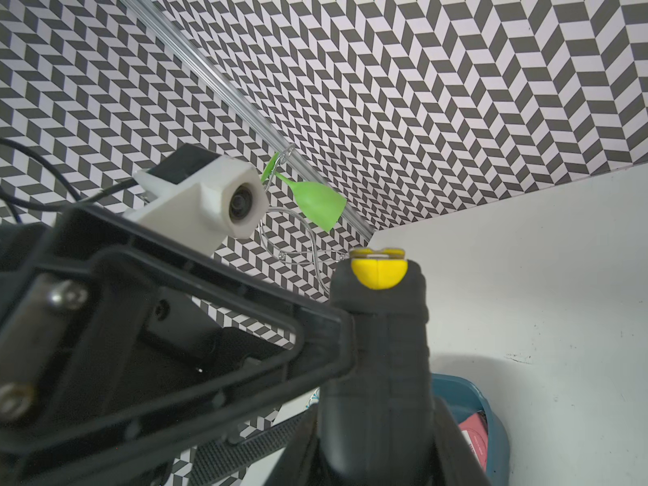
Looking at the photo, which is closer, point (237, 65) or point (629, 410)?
point (629, 410)

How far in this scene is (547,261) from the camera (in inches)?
13.68

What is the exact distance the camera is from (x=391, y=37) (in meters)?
0.403

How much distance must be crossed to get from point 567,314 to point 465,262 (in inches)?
7.08

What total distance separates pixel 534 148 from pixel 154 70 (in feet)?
2.471

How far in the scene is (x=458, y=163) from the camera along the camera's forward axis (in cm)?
49.1

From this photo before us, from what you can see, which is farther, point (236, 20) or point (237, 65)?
point (237, 65)

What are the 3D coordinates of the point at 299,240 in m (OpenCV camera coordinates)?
(-0.061, -0.004, 0.770)

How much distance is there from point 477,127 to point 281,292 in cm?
47.7

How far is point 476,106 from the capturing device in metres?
0.403

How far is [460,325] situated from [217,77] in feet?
2.359

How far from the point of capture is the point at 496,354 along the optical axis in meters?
0.323

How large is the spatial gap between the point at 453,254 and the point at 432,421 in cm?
48.7

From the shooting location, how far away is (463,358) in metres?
0.353

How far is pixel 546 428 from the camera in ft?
0.803

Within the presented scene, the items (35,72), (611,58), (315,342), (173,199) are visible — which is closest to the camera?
(315,342)

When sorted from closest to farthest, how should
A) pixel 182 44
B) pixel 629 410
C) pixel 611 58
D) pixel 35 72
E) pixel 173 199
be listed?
pixel 173 199
pixel 629 410
pixel 611 58
pixel 35 72
pixel 182 44

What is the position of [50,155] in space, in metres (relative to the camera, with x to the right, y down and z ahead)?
(-0.482, -0.143, 0.543)

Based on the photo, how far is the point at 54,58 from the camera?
55.6 centimetres

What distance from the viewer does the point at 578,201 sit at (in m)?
0.370

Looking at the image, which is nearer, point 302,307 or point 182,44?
point 302,307

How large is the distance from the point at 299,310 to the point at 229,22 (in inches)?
26.04

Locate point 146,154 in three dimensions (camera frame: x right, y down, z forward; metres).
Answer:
(-0.366, -0.170, 0.614)
